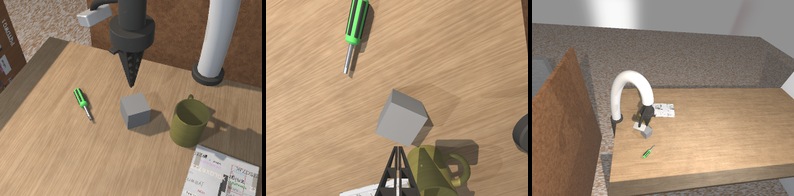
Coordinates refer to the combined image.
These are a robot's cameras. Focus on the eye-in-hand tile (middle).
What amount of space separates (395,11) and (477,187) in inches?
15.75

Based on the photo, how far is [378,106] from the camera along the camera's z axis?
24.9 centimetres

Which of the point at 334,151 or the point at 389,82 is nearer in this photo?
the point at 389,82

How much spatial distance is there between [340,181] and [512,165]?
380 millimetres

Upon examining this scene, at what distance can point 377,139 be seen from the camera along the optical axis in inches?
10.89

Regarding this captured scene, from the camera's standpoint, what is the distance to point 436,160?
244 mm

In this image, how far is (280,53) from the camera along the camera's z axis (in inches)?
8.52

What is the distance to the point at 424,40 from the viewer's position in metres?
0.207

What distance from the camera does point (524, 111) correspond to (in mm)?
249

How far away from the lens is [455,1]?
0.617 feet

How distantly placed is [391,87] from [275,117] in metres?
0.223

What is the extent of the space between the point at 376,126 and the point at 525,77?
26.4cm

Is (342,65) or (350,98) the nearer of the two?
(342,65)

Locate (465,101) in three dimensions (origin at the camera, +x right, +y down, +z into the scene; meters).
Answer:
(0.119, 0.007, 0.243)

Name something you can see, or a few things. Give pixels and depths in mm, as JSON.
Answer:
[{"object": "screwdriver", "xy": [355, 27], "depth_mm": 184}, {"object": "cube", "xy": [401, 118], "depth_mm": 193}, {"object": "mug", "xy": [435, 171], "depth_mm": 223}]

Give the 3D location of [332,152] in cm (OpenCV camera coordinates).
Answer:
(-13.3, 11.4, 29.1)

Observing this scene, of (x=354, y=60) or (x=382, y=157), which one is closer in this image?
(x=354, y=60)

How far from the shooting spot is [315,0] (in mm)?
189
